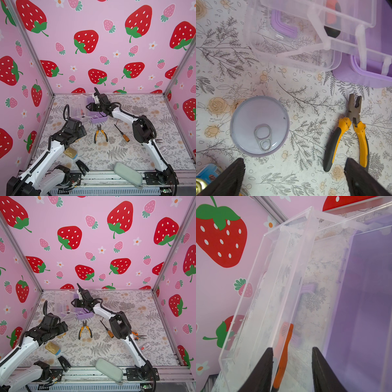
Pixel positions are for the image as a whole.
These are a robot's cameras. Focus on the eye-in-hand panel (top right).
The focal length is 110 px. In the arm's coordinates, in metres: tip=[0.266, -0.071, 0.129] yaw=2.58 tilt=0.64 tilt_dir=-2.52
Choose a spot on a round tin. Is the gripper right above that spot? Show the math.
Round tin: pixel (260, 126)
Where the gripper would land: (281, 145)
Error right in the image ~ -0.029 m
Error up in the image ~ 0.023 m
Image right, in the arm's axes = (cos(yaw), sin(yaw)) = (cos(2.58), sin(2.58)) = (-0.846, 0.533)
Image up, in the arm's axes = (-sin(yaw), cos(yaw)) = (-0.533, -0.846)
Move = error right * image right + error up * image up = -0.029 * (-0.846, 0.533) + 0.023 * (-0.533, -0.846) = (0.012, -0.035) m
Target = tip + move = (0.266, -0.071) + (0.012, -0.035) = (0.278, -0.106) m
Length of the move = sqrt(0.012**2 + (-0.035)**2) = 0.037 m
Lined up (within 0.02 m)? 0.037 >= 0.02, so no
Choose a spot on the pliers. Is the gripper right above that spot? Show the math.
Pliers: pixel (345, 123)
Where the gripper would land: (281, 145)
Error right in the image ~ 0.137 m
Error up in the image ~ 0.020 m
Image right, in the arm's axes = (cos(yaw), sin(yaw)) = (cos(2.58), sin(2.58)) = (-0.846, 0.533)
Image up, in the arm's axes = (-sin(yaw), cos(yaw)) = (-0.533, -0.846)
Move = error right * image right + error up * image up = 0.137 * (-0.846, 0.533) + 0.020 * (-0.533, -0.846) = (-0.127, 0.056) m
Target = tip + move = (0.266, -0.071) + (-0.127, 0.056) = (0.139, -0.015) m
Length of the move = sqrt((-0.127)**2 + 0.056**2) = 0.139 m
Lined up (within 0.02 m)? 0.139 >= 0.02, so no
